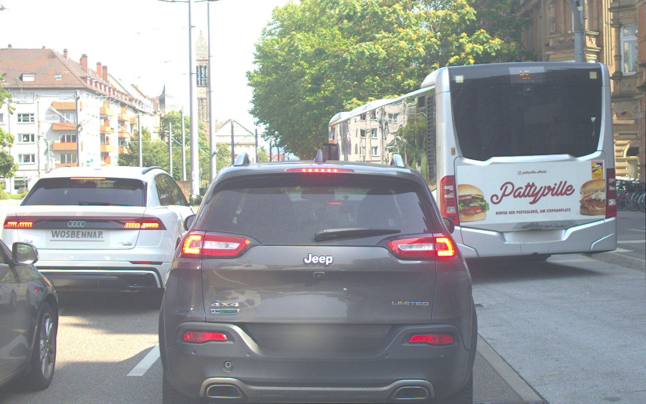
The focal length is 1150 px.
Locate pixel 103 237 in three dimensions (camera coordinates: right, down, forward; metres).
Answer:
(-2.37, 0.43, 12.61)

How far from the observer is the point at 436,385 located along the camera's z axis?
6040mm

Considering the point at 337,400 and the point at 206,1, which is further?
the point at 206,1

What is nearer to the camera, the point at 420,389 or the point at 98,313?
the point at 420,389

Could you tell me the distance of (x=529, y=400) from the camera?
8151mm

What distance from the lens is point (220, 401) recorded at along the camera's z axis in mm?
6276

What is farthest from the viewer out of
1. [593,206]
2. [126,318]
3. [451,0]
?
[451,0]

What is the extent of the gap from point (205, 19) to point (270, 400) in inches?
1570

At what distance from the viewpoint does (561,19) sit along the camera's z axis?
64.7 m

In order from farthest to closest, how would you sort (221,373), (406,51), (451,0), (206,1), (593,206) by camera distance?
(451,0) → (406,51) → (206,1) → (593,206) → (221,373)

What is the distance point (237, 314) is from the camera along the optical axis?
20.2 ft

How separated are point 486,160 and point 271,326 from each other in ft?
32.4

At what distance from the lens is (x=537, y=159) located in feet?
51.0

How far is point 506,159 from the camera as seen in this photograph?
15472 millimetres

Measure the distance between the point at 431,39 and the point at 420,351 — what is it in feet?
188

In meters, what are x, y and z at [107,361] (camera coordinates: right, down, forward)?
(-1.78, 1.35, 9.64)

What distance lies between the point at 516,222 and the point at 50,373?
8.71 m

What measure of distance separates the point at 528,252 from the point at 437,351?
31.9 feet

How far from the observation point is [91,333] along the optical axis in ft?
37.3

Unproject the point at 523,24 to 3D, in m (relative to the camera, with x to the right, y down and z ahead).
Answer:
(12.04, -10.21, 68.44)

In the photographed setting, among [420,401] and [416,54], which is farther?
[416,54]

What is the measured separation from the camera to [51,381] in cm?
809

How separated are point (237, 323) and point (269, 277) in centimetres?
30
